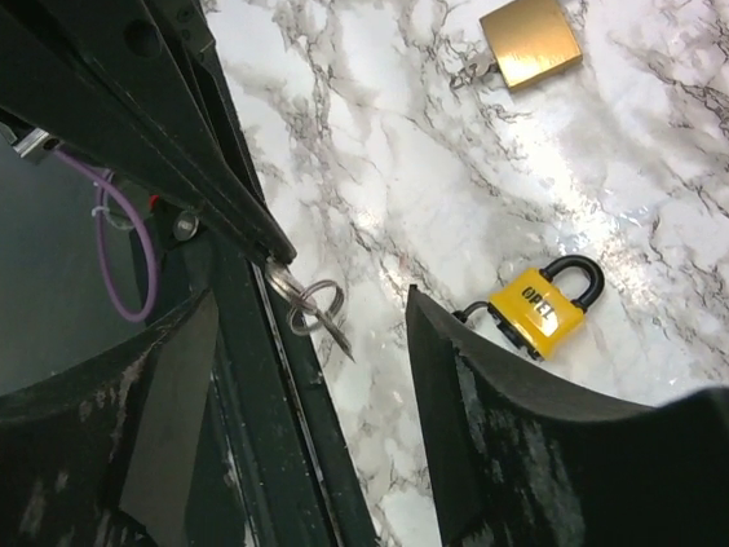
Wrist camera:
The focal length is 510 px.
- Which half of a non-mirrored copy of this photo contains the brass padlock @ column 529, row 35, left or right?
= right
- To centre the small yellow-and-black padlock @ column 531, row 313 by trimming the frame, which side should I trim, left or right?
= left
